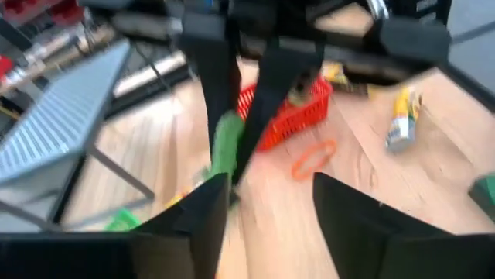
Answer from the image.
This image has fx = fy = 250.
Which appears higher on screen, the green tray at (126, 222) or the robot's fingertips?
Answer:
In the image, the robot's fingertips appear higher than the green tray at (126, 222).
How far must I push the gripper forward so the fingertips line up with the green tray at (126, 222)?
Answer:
Around 8.0 in forward.
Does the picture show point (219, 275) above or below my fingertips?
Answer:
In the picture, point (219, 275) is below the fingertips.
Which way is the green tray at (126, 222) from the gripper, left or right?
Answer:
Should be left.
